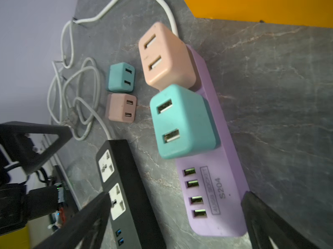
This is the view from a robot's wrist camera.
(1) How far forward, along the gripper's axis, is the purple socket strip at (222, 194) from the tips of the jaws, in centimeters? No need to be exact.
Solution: 1 centimeter
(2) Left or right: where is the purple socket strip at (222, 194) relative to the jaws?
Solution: Right
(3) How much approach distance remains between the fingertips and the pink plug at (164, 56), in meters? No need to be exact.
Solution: 0.04 meters
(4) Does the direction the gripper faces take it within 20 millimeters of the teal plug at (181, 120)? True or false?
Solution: False
